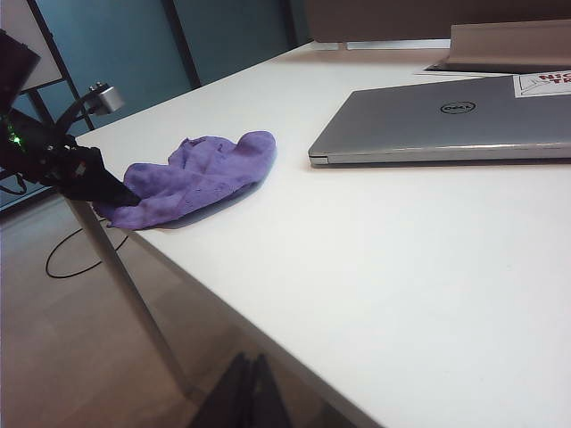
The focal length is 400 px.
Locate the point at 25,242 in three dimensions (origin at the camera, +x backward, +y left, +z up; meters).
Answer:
(-2.149, 1.398, -0.155)

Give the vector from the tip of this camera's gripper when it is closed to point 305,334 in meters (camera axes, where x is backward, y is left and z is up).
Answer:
(-0.183, -0.019, -0.047)

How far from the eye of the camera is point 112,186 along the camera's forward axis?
0.460 m

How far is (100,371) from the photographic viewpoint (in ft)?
4.190

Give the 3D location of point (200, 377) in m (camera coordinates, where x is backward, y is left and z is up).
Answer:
(-1.175, 0.260, -0.476)

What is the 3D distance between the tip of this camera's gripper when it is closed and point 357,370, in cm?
17.0

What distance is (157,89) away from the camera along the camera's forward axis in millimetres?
2933

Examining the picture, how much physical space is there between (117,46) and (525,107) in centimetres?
279.7

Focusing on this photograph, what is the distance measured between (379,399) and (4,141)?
0.400m

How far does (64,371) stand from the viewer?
4.281 ft

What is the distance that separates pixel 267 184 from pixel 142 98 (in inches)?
106.63

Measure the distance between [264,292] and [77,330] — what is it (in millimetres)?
1407

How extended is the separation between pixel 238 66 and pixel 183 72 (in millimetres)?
519

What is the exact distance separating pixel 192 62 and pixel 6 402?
2497mm

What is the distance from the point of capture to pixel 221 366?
1.192 meters

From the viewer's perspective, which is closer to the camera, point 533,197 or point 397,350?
point 397,350

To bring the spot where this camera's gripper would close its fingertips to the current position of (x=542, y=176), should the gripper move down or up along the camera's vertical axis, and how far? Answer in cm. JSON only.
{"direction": "up", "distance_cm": 7.1}

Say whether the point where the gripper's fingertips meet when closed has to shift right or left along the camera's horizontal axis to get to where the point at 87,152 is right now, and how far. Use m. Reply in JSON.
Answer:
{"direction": "left", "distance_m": 0.203}

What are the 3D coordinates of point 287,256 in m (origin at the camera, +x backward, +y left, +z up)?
(-0.357, 0.003, -0.039)

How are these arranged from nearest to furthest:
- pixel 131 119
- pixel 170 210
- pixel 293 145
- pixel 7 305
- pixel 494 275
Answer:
1. pixel 494 275
2. pixel 170 210
3. pixel 293 145
4. pixel 131 119
5. pixel 7 305

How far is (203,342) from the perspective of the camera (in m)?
1.285

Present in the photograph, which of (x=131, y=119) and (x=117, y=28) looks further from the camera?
(x=117, y=28)

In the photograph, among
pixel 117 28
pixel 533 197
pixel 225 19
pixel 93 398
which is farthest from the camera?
pixel 225 19

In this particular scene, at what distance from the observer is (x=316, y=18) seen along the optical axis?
102.0 centimetres

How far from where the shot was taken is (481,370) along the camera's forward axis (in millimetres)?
231

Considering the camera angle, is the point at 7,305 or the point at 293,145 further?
the point at 7,305

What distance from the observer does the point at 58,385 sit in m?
1.260
